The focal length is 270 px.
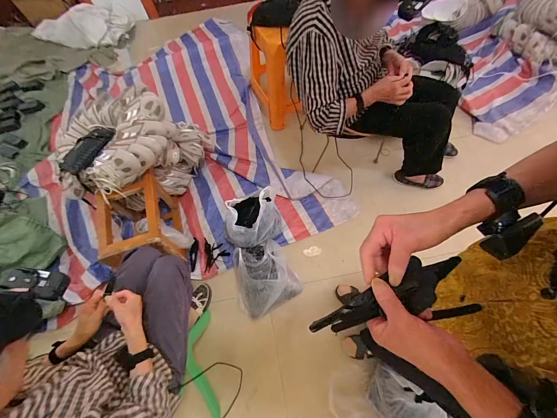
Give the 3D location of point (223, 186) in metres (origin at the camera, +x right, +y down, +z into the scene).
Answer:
(-0.287, -0.117, 1.397)

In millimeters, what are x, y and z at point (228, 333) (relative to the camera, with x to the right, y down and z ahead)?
(-208, 519, 1113)

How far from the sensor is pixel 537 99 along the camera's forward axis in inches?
58.35

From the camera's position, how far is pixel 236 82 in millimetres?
1752

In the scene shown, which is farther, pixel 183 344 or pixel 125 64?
pixel 125 64

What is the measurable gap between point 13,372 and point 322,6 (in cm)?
108.0

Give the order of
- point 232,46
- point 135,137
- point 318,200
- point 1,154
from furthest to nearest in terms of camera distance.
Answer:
point 232,46 → point 1,154 → point 318,200 → point 135,137

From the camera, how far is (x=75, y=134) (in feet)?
3.55

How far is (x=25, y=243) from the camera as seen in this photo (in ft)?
3.87

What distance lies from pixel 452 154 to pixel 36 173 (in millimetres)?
2279

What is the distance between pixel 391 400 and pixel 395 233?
86.8 cm

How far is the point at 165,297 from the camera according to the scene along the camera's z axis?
812 mm

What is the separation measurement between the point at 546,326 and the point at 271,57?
4.442 ft

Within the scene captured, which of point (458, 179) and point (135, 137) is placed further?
point (458, 179)

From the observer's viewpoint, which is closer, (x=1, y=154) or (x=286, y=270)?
(x=286, y=270)

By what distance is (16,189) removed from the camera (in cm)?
144.2

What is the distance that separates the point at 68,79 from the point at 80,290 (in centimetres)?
156.2

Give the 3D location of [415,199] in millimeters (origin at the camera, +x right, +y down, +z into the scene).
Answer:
(722, -48, 1401)

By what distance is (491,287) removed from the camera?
0.35 metres

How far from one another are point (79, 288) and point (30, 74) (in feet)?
5.52

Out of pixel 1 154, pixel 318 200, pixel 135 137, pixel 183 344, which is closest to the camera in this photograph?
pixel 183 344

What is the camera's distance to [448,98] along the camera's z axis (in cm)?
105.5

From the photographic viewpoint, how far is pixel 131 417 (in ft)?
1.71
